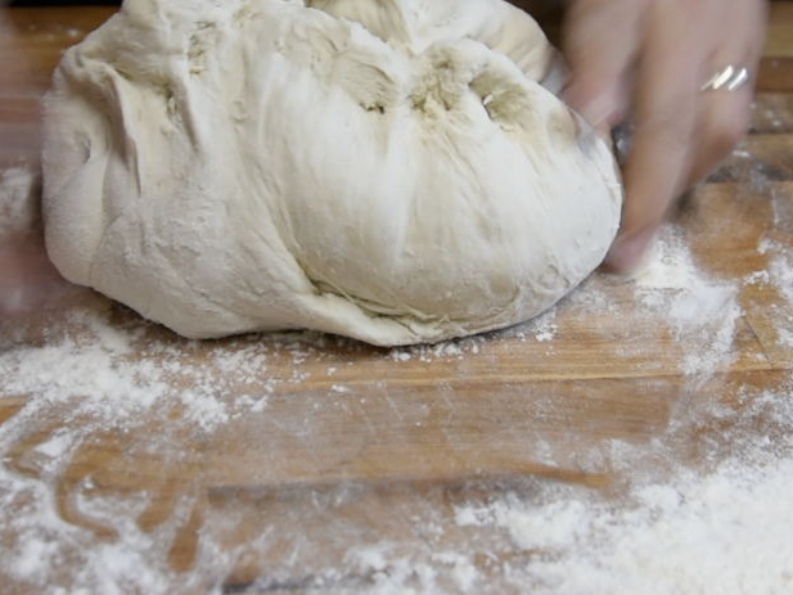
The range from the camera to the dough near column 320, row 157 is 555 mm.
